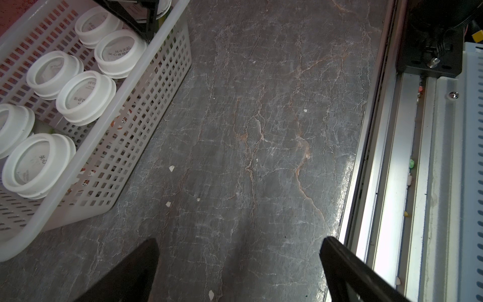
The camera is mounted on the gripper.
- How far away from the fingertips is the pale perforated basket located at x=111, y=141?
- 182mm.
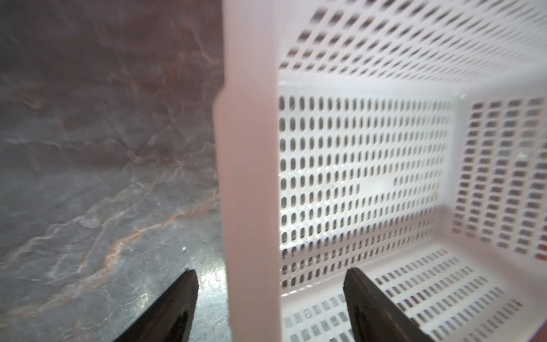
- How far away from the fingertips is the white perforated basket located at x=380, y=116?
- 179mm.
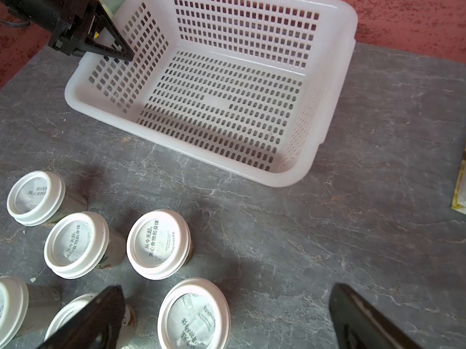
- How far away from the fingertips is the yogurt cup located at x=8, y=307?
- 287mm.
